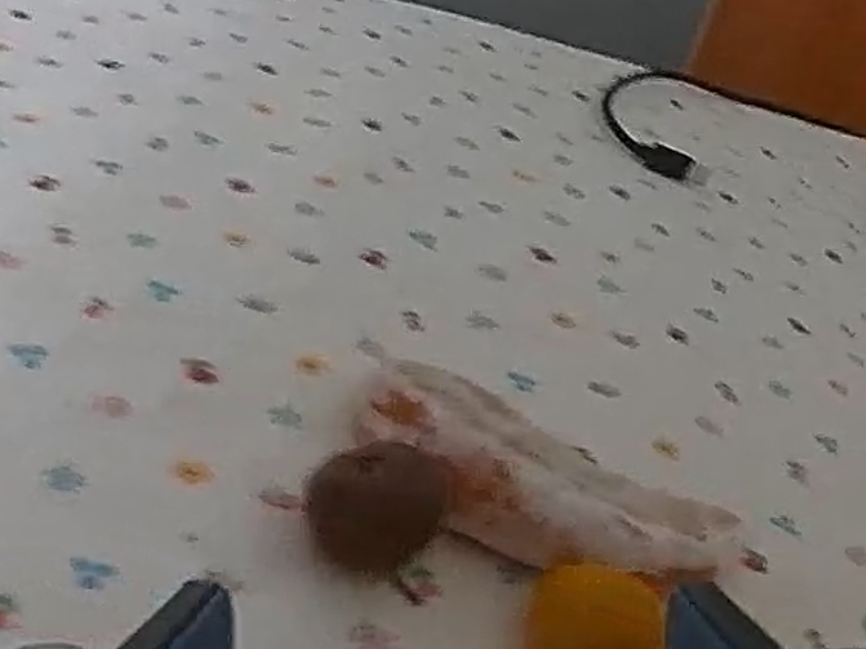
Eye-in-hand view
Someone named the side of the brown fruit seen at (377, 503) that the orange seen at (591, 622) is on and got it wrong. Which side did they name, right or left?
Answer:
Left.
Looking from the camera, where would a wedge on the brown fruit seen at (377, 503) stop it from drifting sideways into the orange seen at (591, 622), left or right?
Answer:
Right.
